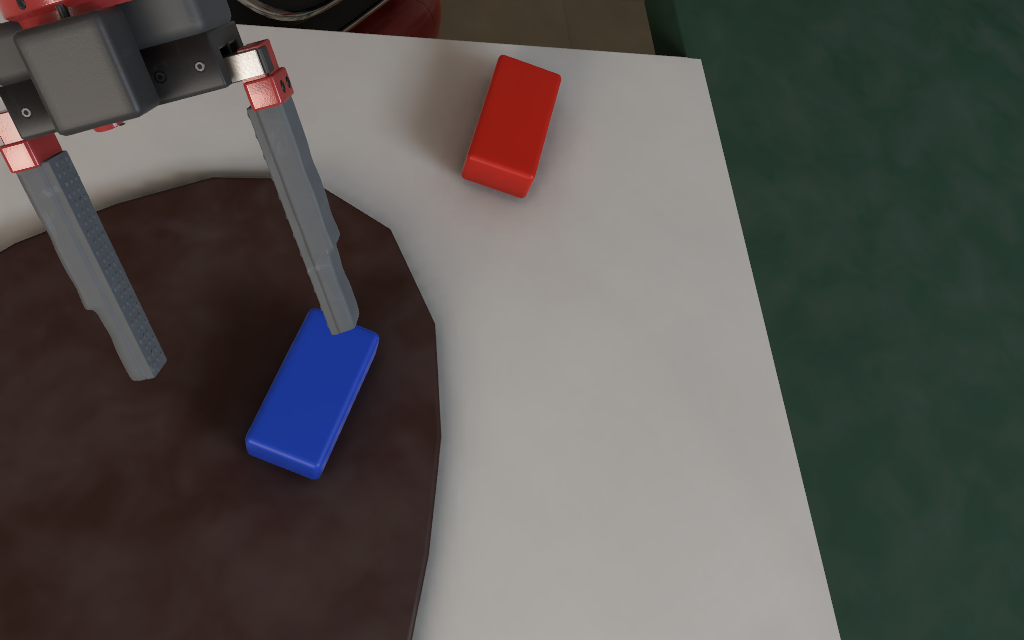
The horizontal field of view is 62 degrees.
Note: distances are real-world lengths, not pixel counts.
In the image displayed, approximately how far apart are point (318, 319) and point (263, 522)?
0.119 metres

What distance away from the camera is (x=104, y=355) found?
495 mm

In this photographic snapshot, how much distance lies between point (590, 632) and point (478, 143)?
12.96 inches

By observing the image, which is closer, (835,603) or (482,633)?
(482,633)

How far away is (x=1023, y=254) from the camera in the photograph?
71.6 centimetres

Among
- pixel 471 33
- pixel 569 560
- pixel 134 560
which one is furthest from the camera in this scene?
pixel 471 33

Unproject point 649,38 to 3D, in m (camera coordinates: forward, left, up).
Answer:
(1.791, -0.289, 0.592)

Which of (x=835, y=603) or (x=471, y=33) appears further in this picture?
(x=471, y=33)

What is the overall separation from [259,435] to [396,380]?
9.5cm

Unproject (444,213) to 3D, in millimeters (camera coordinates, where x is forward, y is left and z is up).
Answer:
(601, 48, 75)

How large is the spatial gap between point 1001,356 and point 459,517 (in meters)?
0.451

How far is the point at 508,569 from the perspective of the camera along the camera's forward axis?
0.514 m

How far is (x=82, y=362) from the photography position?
1.610 feet

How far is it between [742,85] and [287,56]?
0.371 m

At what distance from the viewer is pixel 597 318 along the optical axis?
23.48 inches

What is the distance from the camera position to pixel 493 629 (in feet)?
1.634

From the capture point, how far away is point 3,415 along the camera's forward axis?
18.49 inches

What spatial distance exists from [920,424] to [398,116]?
44.4 centimetres

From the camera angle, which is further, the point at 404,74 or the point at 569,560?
the point at 404,74

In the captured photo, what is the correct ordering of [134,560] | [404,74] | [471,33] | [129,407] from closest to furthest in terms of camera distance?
[134,560] → [129,407] → [404,74] → [471,33]

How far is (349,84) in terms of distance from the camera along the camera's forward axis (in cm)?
62.5

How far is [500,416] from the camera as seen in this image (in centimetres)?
55.1

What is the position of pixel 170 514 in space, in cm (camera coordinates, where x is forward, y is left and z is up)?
(47.0, 18.8, -10.7)
